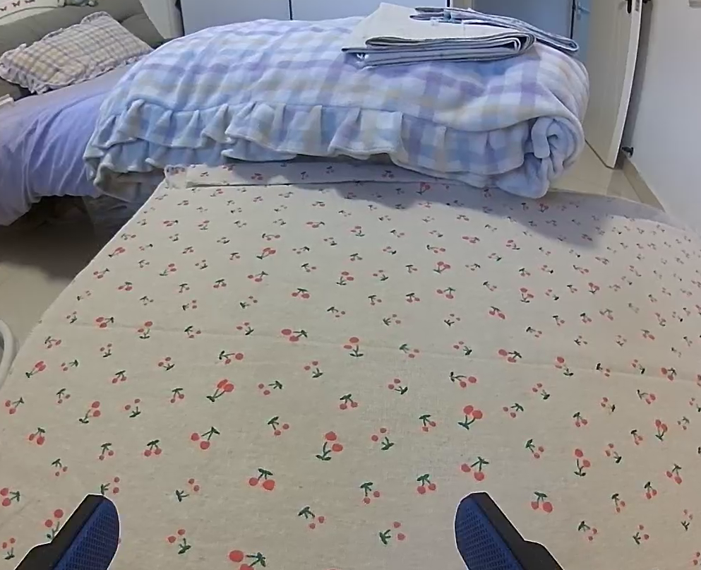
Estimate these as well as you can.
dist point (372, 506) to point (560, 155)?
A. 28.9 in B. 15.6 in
B
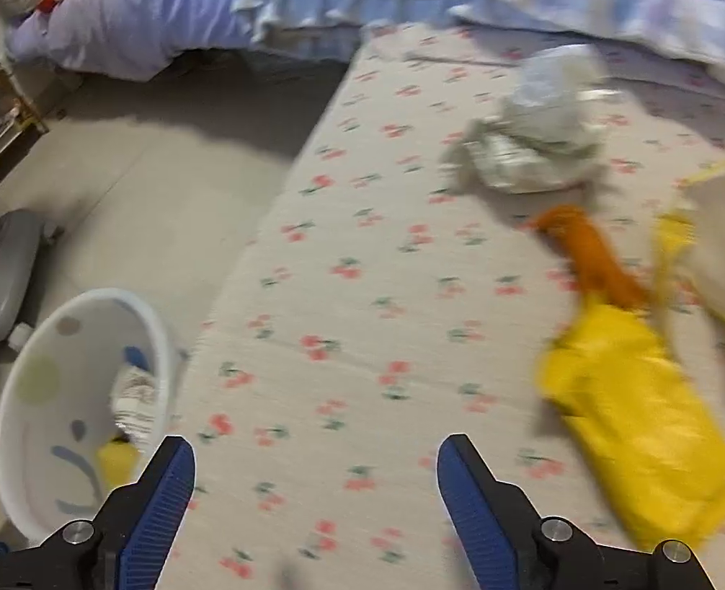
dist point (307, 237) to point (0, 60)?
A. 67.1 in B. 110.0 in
A
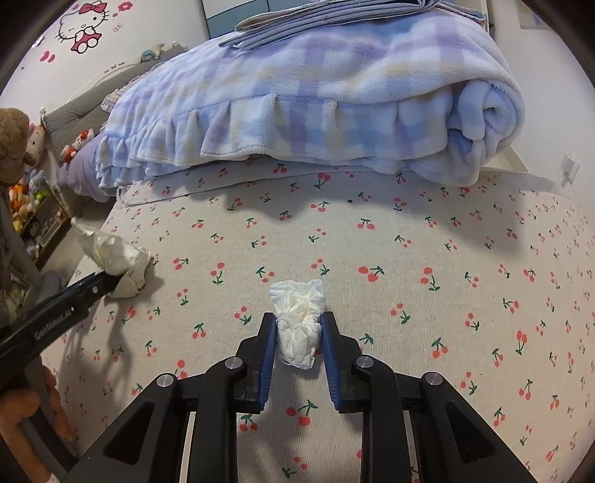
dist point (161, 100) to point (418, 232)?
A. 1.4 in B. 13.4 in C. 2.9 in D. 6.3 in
B
